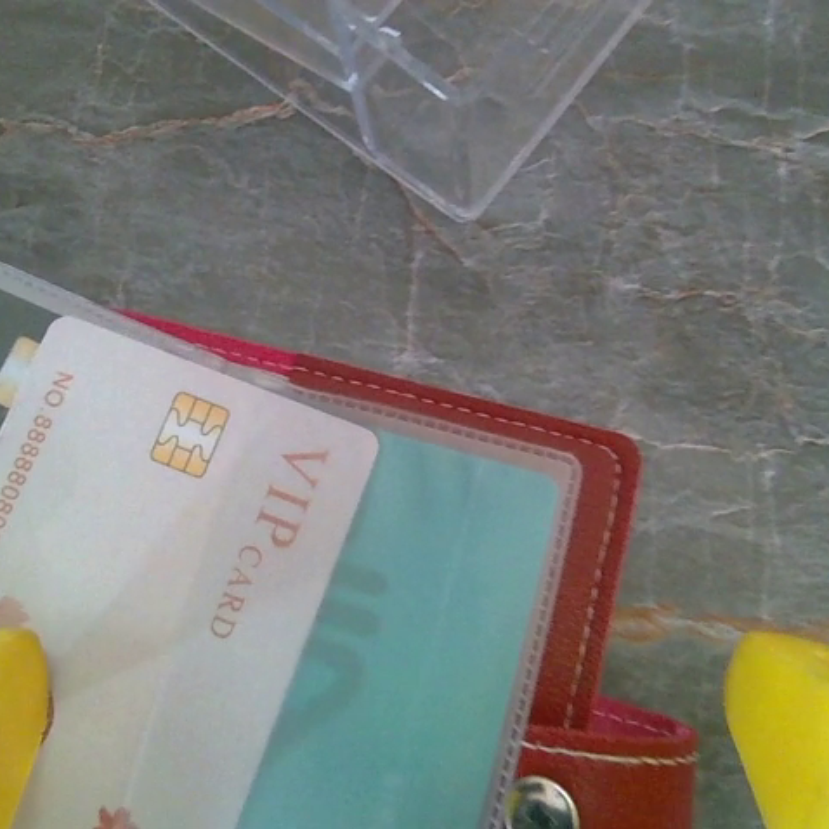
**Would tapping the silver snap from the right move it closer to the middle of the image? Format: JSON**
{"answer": "yes"}

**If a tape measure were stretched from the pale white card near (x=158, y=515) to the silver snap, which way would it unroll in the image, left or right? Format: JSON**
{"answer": "right"}

